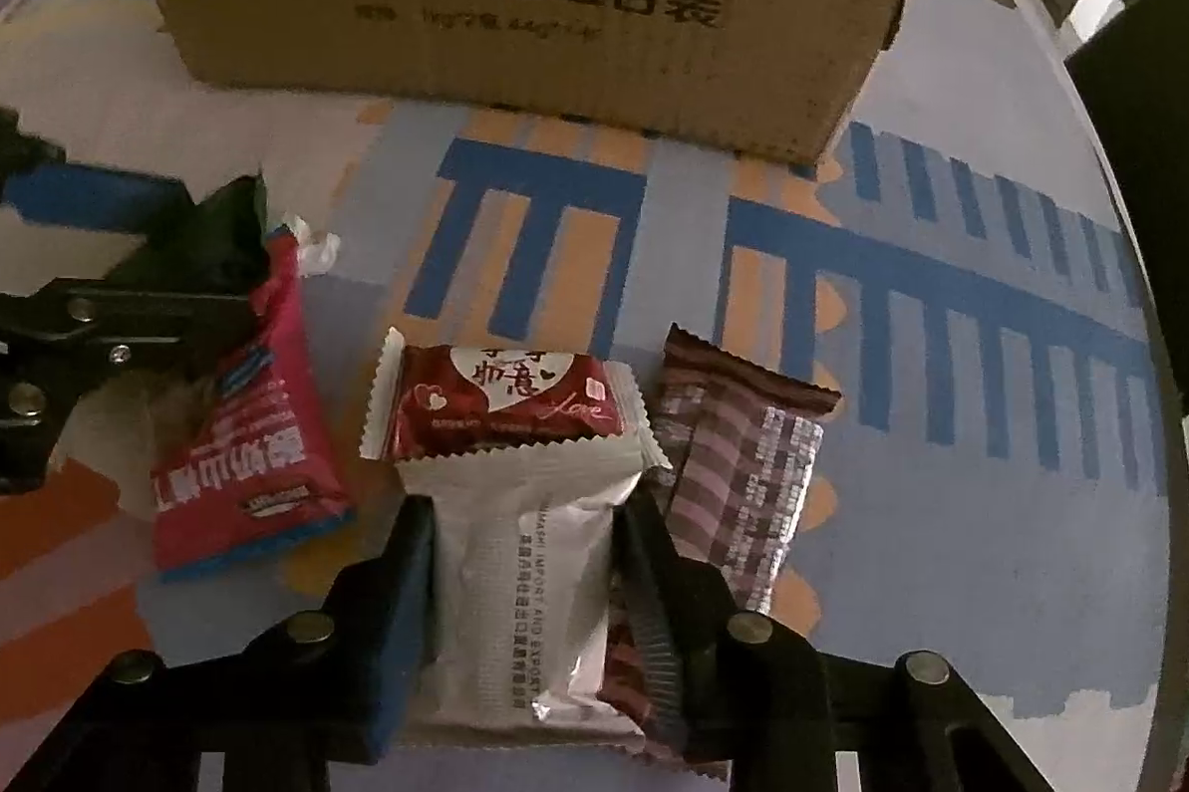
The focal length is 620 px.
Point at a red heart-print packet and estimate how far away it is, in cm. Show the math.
Pixel: (508, 403)
Edges: (389, 404), (620, 410)
Apparent size = √((620 − 389)² + (410 − 404)²) = 231 px
Actual size ≈ 5.0 cm
Depth = focal length × actual size ÷ apparent size = 620 × 5.0 ÷ 231 = 13.4 cm
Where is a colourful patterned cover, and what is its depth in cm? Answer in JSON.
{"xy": [918, 279], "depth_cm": 16.2}
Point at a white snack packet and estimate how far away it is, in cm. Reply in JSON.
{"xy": [529, 576], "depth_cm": 10.3}
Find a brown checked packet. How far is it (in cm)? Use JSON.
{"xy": [738, 468], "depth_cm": 13.1}
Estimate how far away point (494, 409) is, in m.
0.126
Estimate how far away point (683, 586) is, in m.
0.086
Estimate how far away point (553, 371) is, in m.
0.131
